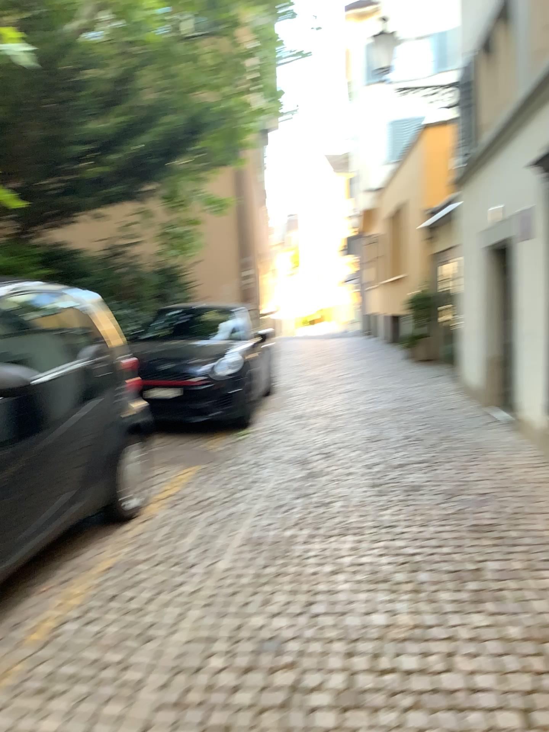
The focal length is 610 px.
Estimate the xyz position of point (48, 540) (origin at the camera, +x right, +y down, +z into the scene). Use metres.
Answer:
(-1.23, 1.00, 3.34)

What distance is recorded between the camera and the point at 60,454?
10.2ft

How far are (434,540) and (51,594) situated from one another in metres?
2.00

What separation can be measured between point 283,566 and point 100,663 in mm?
1074

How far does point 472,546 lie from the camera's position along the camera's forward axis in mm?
3227

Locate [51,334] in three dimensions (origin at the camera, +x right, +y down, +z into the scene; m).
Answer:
(-1.32, -0.14, 3.63)

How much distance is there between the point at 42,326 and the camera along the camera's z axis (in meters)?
3.62

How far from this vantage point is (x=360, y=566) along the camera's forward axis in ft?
10.1

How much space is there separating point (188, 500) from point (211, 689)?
2.19 m

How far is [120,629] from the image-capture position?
8.58ft

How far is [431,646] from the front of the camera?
2320mm

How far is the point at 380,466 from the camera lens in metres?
4.92

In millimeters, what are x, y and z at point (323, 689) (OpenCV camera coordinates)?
(174, 1156, 2125)

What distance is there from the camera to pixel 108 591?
9.71ft

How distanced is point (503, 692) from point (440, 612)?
52 cm

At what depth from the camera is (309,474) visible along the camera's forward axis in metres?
4.82

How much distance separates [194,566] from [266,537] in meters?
0.51
